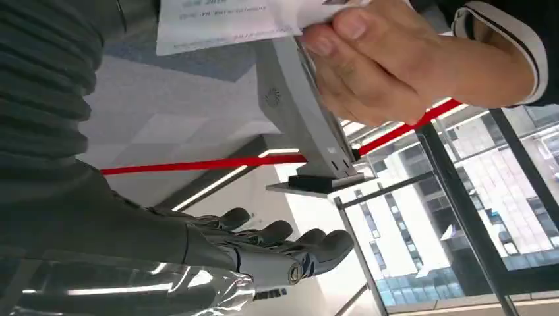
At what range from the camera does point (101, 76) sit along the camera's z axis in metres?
1.598
